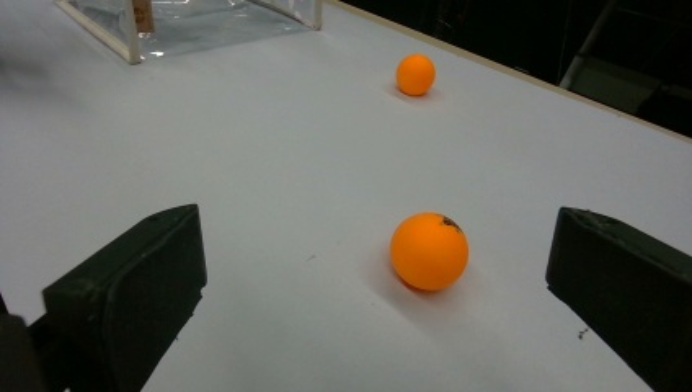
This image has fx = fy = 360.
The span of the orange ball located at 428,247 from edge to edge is 37 mm.
